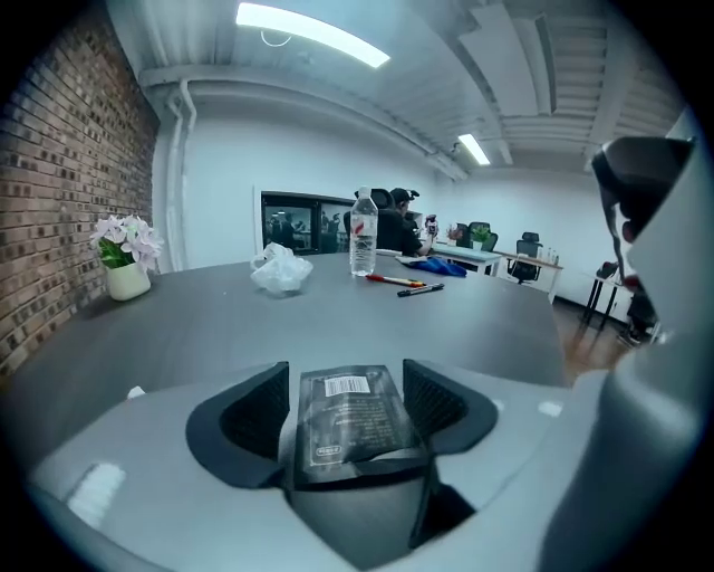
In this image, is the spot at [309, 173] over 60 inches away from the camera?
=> Yes.
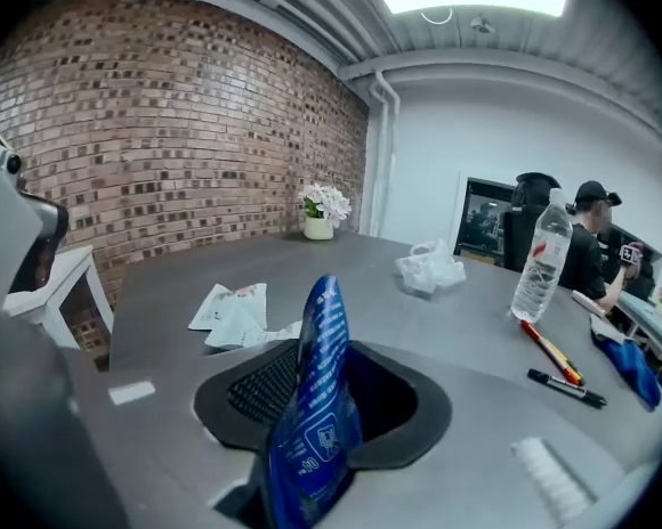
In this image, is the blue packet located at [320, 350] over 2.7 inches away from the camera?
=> Yes.
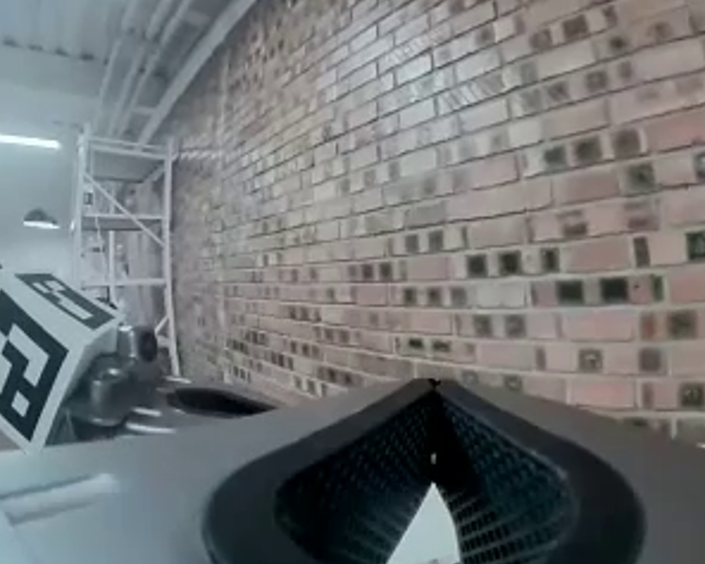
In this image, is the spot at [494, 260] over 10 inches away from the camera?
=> Yes.
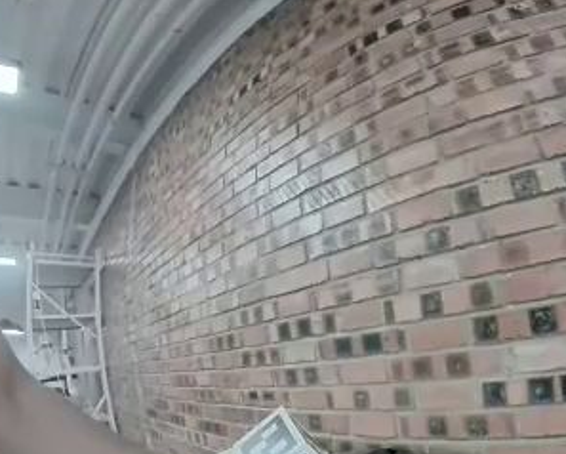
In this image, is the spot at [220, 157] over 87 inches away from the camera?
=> No.
